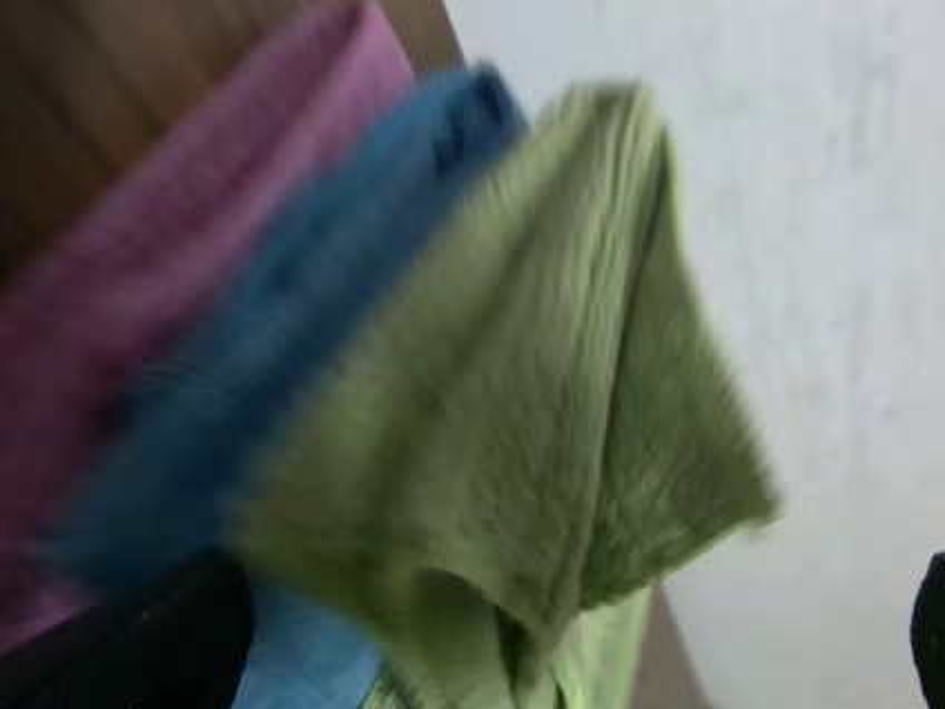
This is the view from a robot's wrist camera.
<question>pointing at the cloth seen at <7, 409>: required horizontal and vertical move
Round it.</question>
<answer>4in to the left, then 0in up.</answer>
